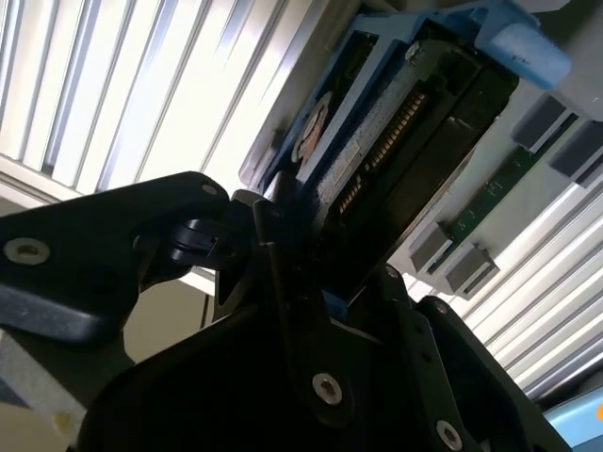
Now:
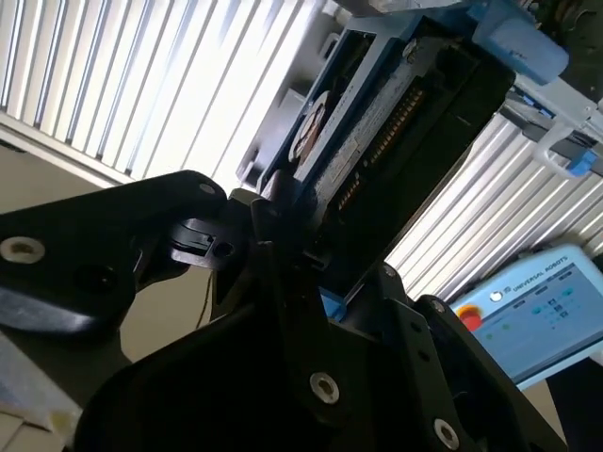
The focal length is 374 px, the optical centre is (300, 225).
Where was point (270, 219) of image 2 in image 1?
on the gripper
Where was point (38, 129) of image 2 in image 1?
out of view
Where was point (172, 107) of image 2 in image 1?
[121, 44]
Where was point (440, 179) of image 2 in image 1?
on the gripper
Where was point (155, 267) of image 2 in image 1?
on the gripper
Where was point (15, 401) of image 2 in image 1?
on the gripper
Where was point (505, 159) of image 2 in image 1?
out of view
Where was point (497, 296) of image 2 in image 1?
out of view
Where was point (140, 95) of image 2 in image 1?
[57, 18]
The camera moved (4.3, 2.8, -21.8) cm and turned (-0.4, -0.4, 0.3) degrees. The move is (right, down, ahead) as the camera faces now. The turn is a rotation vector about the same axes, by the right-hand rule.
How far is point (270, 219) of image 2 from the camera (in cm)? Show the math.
Match in image 1: it moves with the camera, so can't triangulate
Estimated depth ≈ 11.5 cm
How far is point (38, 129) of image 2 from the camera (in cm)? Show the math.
Match in image 1: out of view, so can't triangulate
Estimated depth ≈ 47.4 cm
